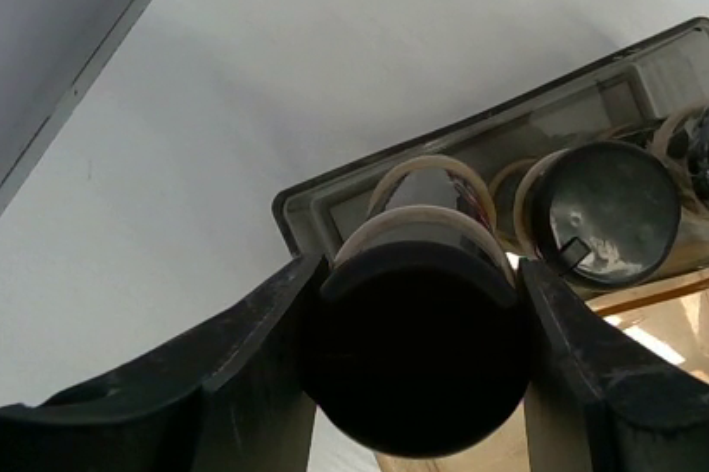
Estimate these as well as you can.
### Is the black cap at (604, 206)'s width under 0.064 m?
Yes

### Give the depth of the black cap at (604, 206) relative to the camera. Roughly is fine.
Estimated at 18 cm.

